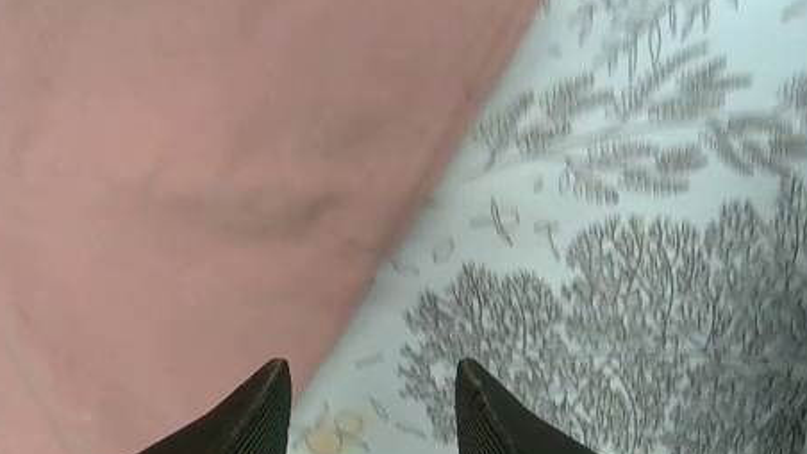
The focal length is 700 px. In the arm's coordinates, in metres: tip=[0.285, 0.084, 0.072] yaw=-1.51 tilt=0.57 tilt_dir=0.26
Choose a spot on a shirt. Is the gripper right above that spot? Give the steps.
Shirt: pixel (129, 83)
Going straight down, the gripper lands at: (399, 288)
Gap right in the picture ≈ -0.075 m
Gap up in the picture ≈ 0.058 m
Picture right, in the arm's axes = (cos(yaw), sin(yaw)) = (cos(-1.51), sin(-1.51)) = (0.061, -0.998)
Picture up, in the arm's axes = (-sin(yaw), cos(yaw)) = (0.998, 0.061)
Move = gap right * picture right + gap up * picture up = -0.075 * (0.061, -0.998) + 0.058 * (0.998, 0.061) = (0.053, 0.078) m
Goal = tip + move = (0.285, 0.084) + (0.053, 0.078) = (0.338, 0.162) m
Distance to move = sqrt(0.053^2 + 0.078^2) = 0.094 m
Lined up (within 0.02 m)? 0.094 >= 0.02, so no
